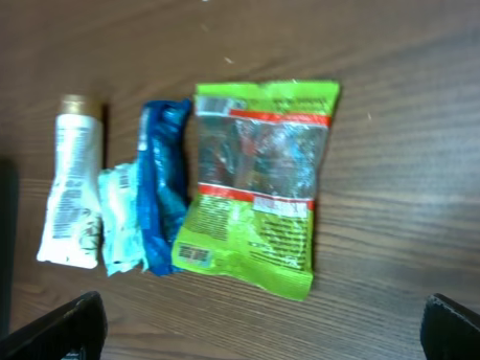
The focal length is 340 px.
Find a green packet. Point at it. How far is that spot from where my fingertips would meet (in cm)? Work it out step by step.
Where the fingertips would meet: at (260, 311), depth ≈ 9.5 cm
Green packet: at (245, 235), depth ≈ 29.1 cm
Ahead = object depth − fingertip depth = 29.1 − 9.5 = 19.6 cm
Right of the fingertips ≈ -1.4 cm
Down from the fingertips ≈ 0.7 cm
Distance = √(ahead² + right² + down²) = √(19.6² + (-1.4)² + 0.7²) = 19.7 cm
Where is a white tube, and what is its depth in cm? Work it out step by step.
Position in the image: (72, 225)
Edges: (66, 264), (89, 99)
Size in the image = √((89 − 66)² + (264 − 99)²) = 167 px
Physical size ≈ 20.4 cm
Depth = focal length × physical size ÷ size in the image = 340 × 20.4 ÷ 167 = 41.5 cm
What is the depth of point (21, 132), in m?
0.552
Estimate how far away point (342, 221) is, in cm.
28.0
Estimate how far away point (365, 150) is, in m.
0.273
